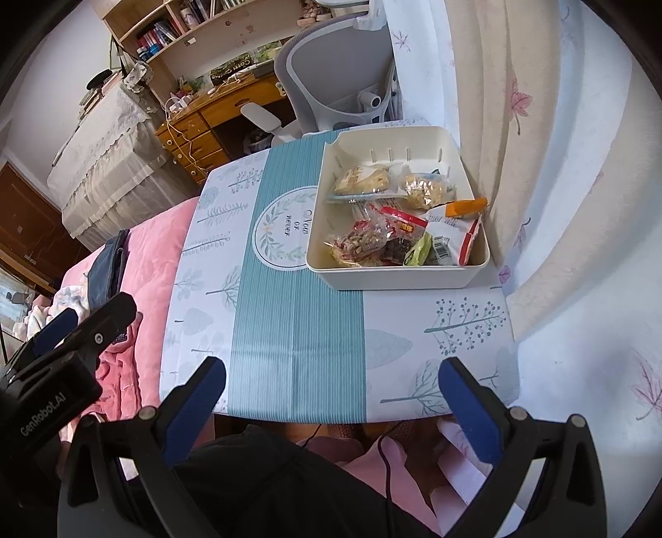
Tell me the depth offset from point x=353, y=193 to point x=254, y=258. I need it in millimetres.

approximately 67 millimeters

I'd like the distance from the camera to point x=208, y=320. I need it in millimetres.

approximately 447 millimeters

Along the viewing direction, how far away is point x=376, y=150 in millimetres?

approximately 474 millimeters

Given point x=136, y=350 and point x=490, y=123, return the one closer to the camera.

point x=490, y=123

For the log: distance between point x=254, y=258 and point x=136, y=350 in millimetres?

approximately 599 millimeters

